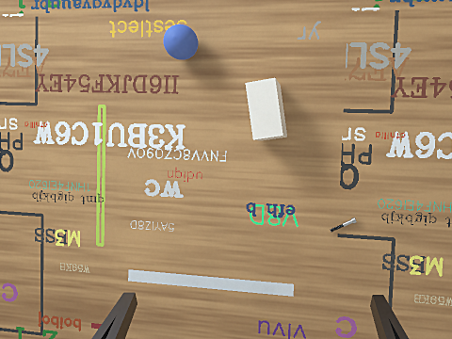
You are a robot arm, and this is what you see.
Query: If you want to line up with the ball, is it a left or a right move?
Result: Left.
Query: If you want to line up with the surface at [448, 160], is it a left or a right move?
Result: Right.
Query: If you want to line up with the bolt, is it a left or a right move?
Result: Right.
